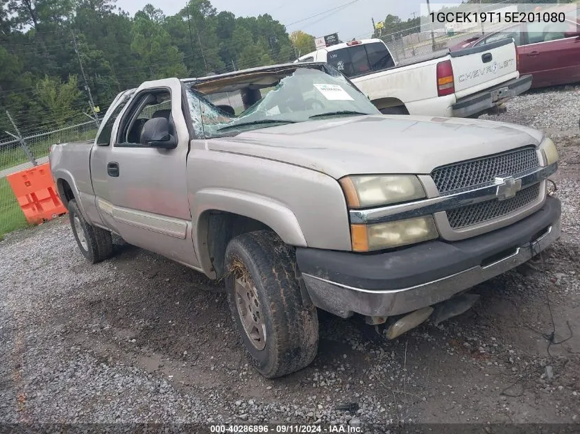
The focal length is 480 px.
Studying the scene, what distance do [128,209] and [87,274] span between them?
1.93m

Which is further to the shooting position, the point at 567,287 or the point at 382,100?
the point at 382,100

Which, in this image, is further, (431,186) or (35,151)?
(35,151)

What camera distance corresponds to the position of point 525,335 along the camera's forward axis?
9.37 feet

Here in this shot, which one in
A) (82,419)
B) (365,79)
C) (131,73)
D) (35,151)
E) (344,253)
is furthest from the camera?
(131,73)

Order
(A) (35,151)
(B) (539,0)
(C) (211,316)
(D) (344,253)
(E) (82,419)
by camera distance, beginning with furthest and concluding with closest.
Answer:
(B) (539,0) > (A) (35,151) > (C) (211,316) > (E) (82,419) > (D) (344,253)

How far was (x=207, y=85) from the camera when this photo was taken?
3659mm

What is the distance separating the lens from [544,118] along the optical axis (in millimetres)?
8179

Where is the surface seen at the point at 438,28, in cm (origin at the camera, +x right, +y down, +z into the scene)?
(1026, -1310, 3307)

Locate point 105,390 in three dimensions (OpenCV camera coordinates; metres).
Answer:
(-1.22, 1.15, 3.16)

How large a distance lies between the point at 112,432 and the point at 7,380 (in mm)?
1325

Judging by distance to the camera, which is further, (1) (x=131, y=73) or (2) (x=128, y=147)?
(1) (x=131, y=73)

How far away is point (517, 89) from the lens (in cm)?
716

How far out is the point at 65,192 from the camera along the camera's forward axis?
6.09 metres

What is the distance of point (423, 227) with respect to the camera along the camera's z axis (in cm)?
231

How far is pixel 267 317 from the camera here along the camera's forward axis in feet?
8.62

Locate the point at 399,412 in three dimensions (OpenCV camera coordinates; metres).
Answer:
(0.57, 1.01, 2.46)

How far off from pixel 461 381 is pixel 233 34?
6781 cm

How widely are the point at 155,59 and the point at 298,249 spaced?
193 feet

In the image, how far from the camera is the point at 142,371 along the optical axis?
3.29m

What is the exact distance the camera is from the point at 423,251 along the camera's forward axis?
2272 millimetres

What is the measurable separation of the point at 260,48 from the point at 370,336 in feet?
182

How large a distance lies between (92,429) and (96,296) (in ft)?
7.38
